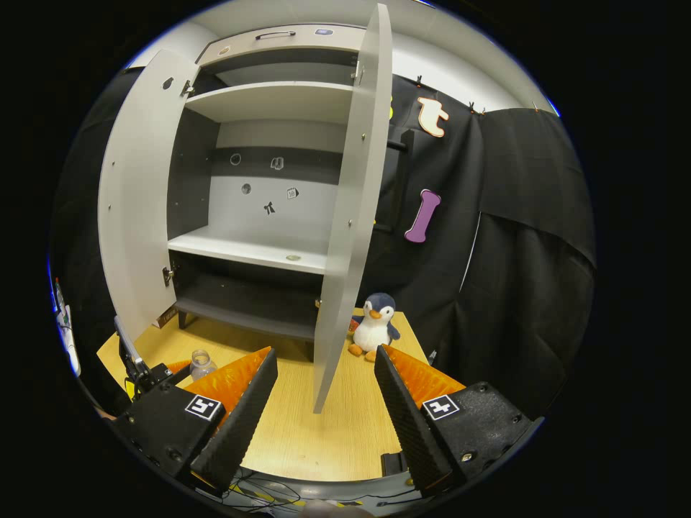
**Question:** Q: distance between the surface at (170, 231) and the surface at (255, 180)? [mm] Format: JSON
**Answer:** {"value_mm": 294}

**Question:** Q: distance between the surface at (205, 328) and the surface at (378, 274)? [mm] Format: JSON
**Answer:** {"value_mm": 839}

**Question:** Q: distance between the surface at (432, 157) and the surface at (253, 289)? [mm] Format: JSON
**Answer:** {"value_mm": 1054}

